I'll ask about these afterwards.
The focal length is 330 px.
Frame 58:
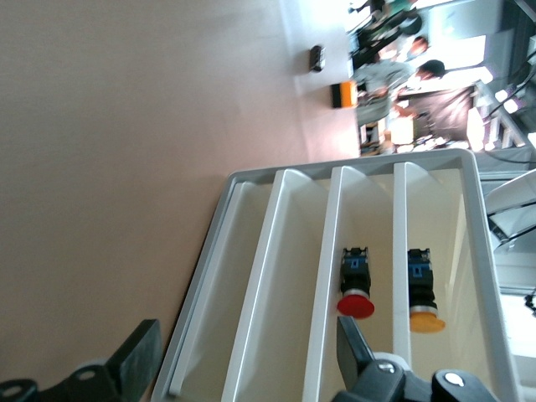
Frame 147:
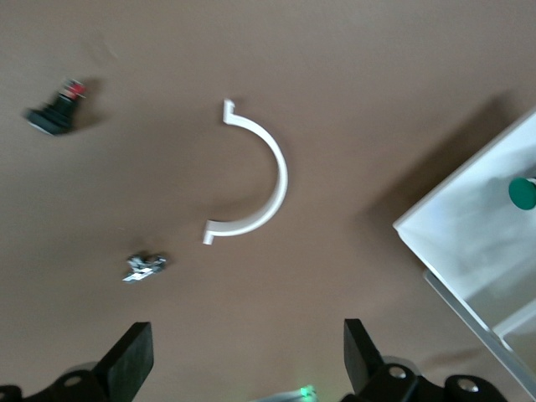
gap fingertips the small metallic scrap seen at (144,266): 13.3 inches
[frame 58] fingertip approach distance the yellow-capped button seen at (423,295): 5.2 inches
